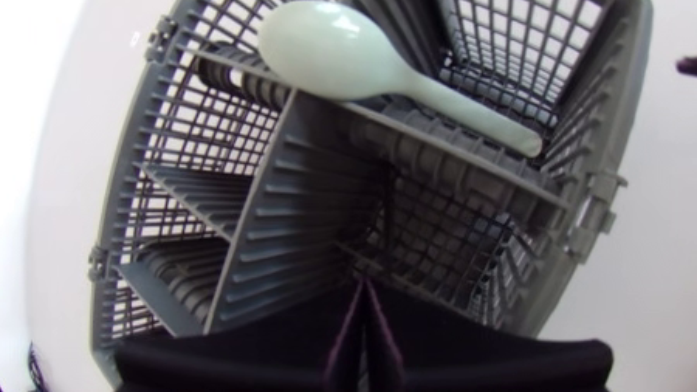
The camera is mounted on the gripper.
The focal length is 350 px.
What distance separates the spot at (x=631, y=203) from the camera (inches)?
5.7 inches
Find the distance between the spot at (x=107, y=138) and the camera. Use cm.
33.9 centimeters
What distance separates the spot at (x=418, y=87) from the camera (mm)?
109 millimeters
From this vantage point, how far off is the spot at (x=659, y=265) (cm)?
13.5 centimeters
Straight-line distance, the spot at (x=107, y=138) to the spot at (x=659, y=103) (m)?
0.503 meters
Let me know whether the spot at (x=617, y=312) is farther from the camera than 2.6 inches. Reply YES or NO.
YES
